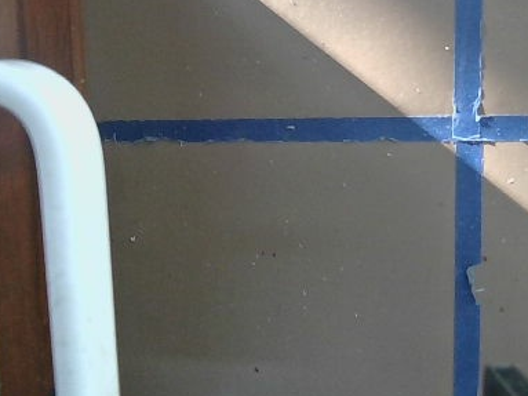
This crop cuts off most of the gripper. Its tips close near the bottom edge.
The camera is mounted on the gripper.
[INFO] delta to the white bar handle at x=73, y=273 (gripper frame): 41 millimeters left / 40 millimeters up / 42 millimeters back
